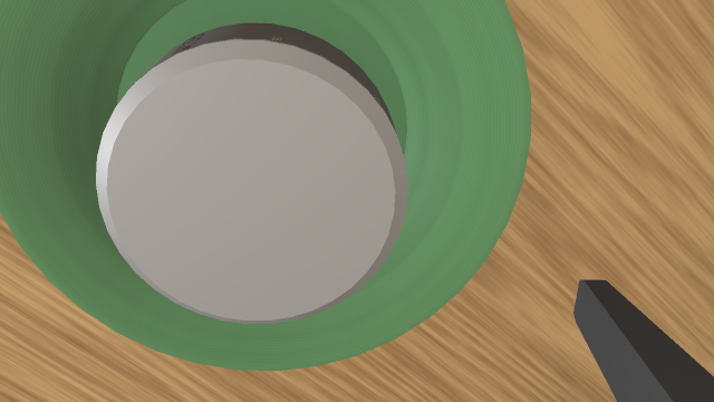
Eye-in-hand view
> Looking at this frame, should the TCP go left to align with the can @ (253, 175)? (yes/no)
Yes.
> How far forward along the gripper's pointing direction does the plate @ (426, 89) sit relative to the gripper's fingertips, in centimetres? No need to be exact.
9 cm.
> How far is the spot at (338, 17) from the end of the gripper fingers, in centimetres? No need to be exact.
10 cm.
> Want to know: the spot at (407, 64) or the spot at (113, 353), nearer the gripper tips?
The spot at (407, 64).
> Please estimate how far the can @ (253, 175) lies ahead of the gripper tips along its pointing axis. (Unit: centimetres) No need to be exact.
6 cm.
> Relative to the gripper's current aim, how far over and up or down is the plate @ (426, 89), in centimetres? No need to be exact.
Right by 4 cm, then up by 1 cm.
